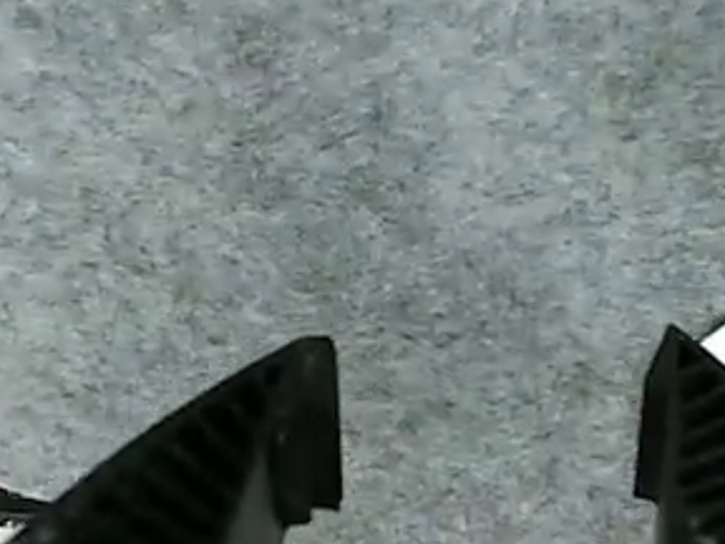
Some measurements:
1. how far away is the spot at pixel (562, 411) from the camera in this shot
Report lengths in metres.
Its depth is about 0.219 m.
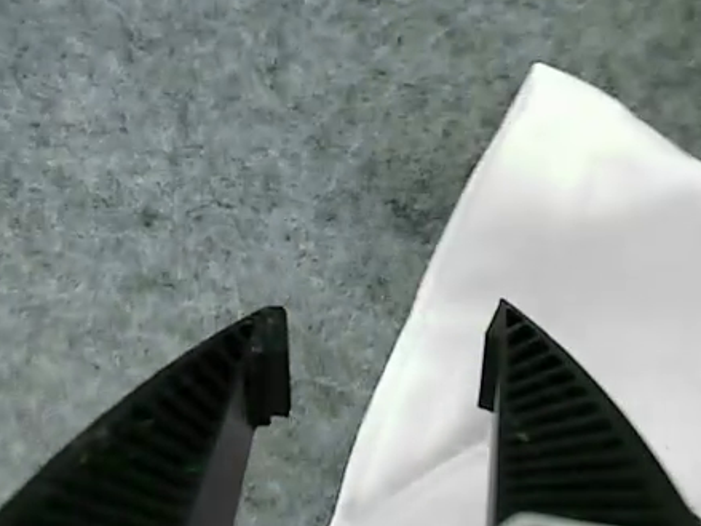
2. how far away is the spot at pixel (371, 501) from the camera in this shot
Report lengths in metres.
Its depth is about 0.169 m.
